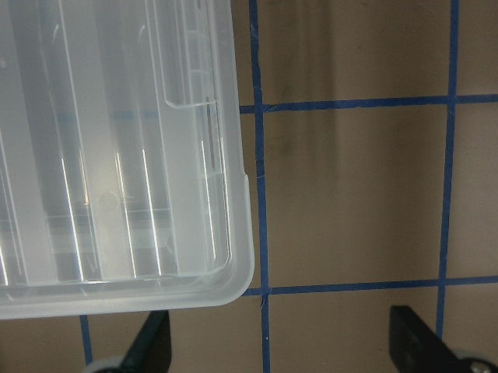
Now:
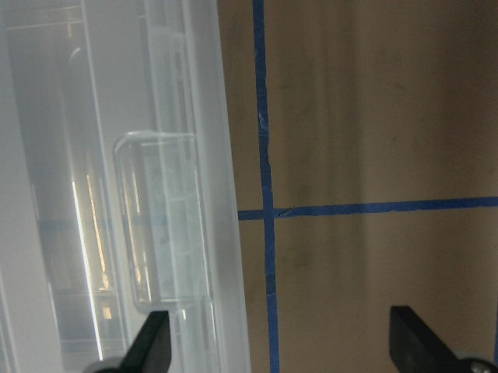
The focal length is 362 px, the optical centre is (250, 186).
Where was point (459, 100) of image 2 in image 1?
[411, 15]
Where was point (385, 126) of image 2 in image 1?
[352, 36]
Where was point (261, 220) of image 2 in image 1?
[253, 114]
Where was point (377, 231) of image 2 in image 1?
[346, 124]
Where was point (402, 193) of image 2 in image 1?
[366, 92]
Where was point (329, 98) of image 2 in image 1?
[307, 12]
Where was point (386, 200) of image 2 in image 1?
[353, 98]
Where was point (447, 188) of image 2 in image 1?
[402, 88]
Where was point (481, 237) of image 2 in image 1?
[430, 130]
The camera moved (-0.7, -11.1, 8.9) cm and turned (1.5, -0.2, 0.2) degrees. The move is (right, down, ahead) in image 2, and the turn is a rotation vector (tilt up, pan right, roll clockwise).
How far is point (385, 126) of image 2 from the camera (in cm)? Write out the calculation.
Same point in image 1: (352, 36)
Lens distortion: small
With the camera's turn undone = (352, 36) rotated by (-1.5, 0.2, -0.2) degrees = (352, 46)
Parallax in y = 46 − 126 = -80 px
Pixels from centre = 46 − 186 = -140 px
Depth = (focal length × move down − pixels from centre × move ahead) ÷ parallax = (362 × (-11.1) − (-140) × 8.9) ÷ (-80) = (-4018.2 − (-1246)) ÷ (-80) = -2772.2 ÷ (-80) = 34.7 cm
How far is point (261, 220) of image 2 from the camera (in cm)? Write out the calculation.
Same point in image 1: (253, 114)
Lens distortion: small
With the camera's turn undone = (253, 114) rotated by (-1.5, 0.2, -0.2) degrees = (254, 124)
Parallax in y = 124 − 220 = -96 px
Pixels from centre = 124 − 186 = -62 px
Depth = (focal length × move down − pixels from centre × move ahead) ÷ parallax = (362 × (-11.1) − (-62) × 8.9) ÷ (-96) = (-4018.2 − (-551.8)) ÷ (-96) = -3466.4 ÷ (-96) = 36.1 cm
